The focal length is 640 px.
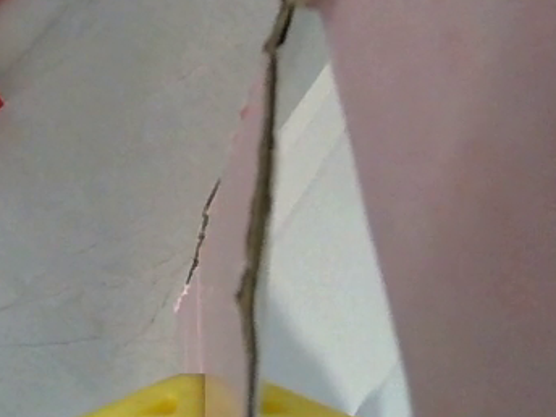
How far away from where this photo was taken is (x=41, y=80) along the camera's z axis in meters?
0.32

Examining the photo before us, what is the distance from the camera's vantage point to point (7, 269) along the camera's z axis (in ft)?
1.00

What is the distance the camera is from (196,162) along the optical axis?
0.33 m

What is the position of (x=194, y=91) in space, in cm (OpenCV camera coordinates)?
(-4.5, -6.3, 33.6)

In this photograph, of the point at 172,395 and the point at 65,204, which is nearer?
the point at 172,395

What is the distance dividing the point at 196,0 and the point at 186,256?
0.14 meters

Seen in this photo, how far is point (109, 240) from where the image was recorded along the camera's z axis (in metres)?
0.32

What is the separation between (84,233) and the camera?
0.31 meters

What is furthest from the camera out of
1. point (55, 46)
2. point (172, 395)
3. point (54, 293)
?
point (55, 46)

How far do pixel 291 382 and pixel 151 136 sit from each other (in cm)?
14.2

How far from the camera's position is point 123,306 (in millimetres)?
311

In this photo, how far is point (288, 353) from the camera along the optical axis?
31.2 cm

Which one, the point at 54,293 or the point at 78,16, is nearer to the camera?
the point at 54,293

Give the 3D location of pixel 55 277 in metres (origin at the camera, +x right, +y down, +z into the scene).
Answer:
(-0.110, 0.034, 0.307)

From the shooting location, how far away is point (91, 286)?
1.015 ft

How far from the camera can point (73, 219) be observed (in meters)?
0.31

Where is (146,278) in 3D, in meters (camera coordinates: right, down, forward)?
(-0.066, 0.035, 0.315)

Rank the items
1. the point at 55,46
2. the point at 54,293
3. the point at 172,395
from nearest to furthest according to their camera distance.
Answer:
the point at 172,395 < the point at 54,293 < the point at 55,46

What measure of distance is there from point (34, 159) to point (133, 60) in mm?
75

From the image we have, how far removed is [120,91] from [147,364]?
0.14 meters
